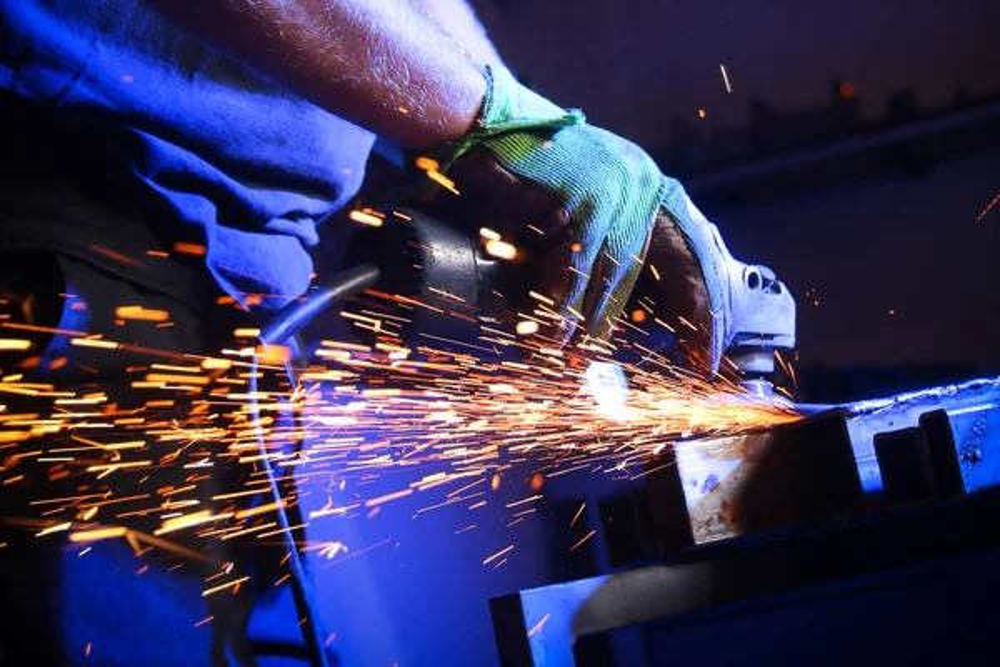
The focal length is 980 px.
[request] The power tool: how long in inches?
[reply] 12.6
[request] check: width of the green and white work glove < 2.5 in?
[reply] no
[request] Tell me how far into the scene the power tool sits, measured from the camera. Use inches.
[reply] 24.8
